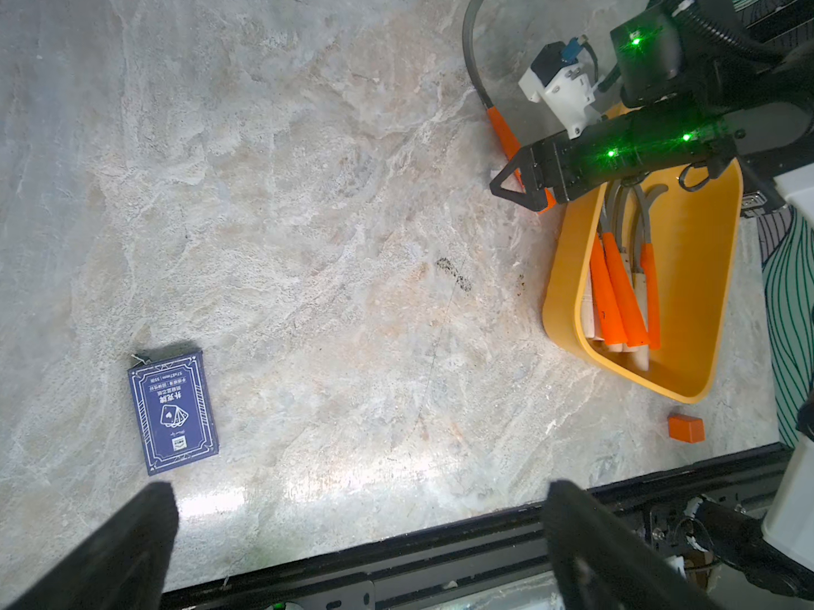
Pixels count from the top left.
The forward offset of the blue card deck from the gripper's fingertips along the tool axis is 8 inches.
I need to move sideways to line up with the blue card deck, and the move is 7 inches left.
